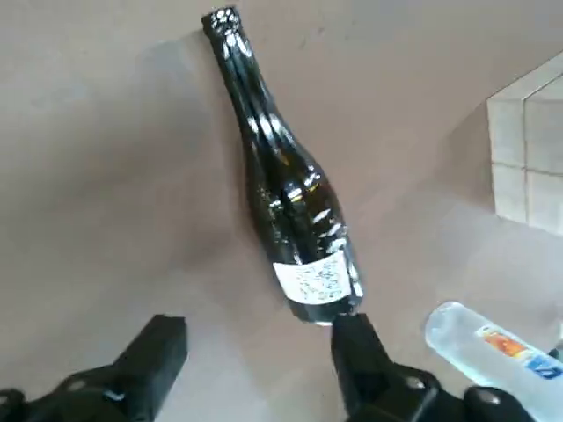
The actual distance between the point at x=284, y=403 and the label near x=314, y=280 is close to 0.25 m.
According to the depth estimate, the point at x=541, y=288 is 0.71 m from the camera.
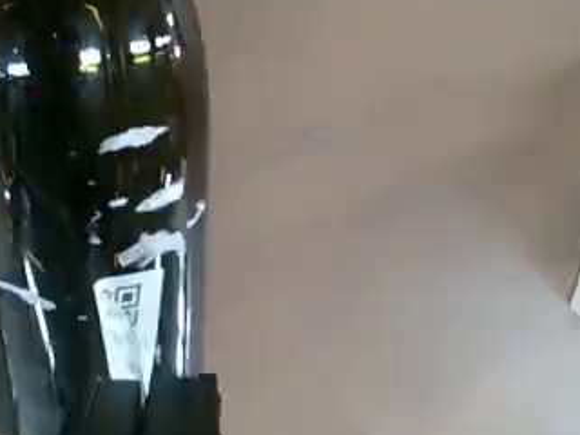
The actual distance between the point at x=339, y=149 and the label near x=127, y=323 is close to 0.16 m.
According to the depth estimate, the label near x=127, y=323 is 0.20 m from the camera.
